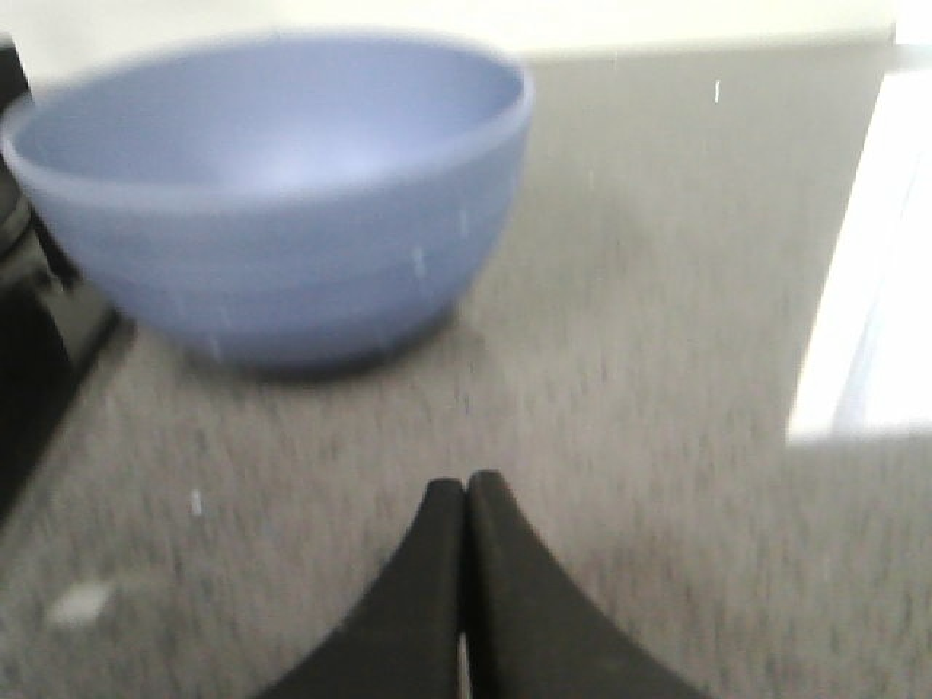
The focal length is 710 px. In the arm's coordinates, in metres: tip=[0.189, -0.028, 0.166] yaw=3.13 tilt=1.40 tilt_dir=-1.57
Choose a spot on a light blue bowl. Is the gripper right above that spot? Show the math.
Light blue bowl: at (289, 200)
Where the gripper would land: (489, 698)
Error right in the image ~ -0.037 m
Error up in the image ~ 0.065 m
Image right, in the arm's axes = (cos(yaw), sin(yaw)) = (cos(3.13), sin(3.13)) = (-1.000, 0.012)
Image up, in the arm's axes = (-sin(yaw), cos(yaw)) = (-0.012, -1.000)
Move = error right * image right + error up * image up = -0.037 * (-1.000, 0.012) + 0.065 * (-0.012, -1.000) = (0.036, -0.065) m
Target = tip + move = (0.189, -0.028) + (0.036, -0.065) = (0.225, -0.093) m
Length of the move = sqrt(0.036**2 + (-0.065)**2) = 0.074 m
Lined up (within 0.02 m)? 0.074 >= 0.02, so no
